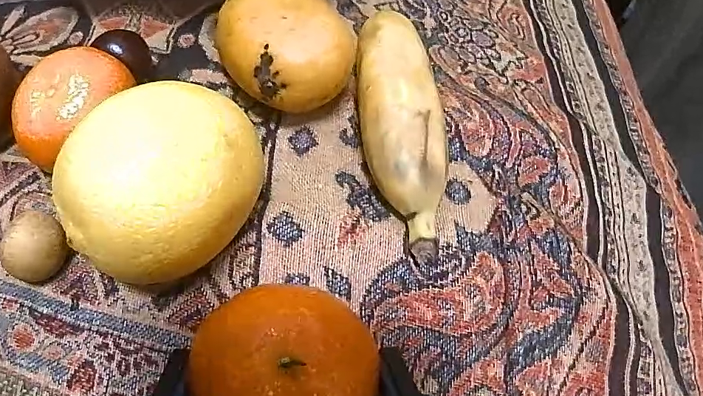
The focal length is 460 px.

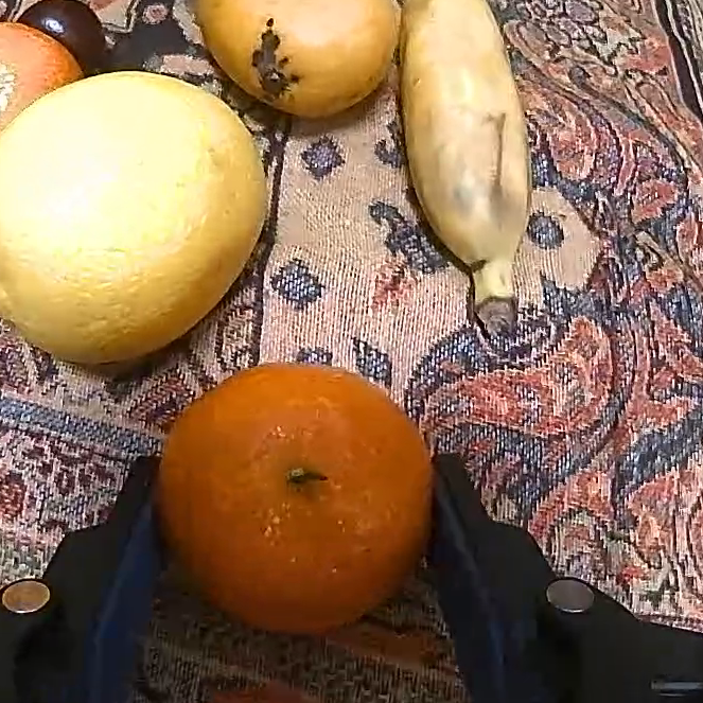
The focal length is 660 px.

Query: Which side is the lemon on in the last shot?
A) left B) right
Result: A) left
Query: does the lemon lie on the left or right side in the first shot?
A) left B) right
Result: A) left
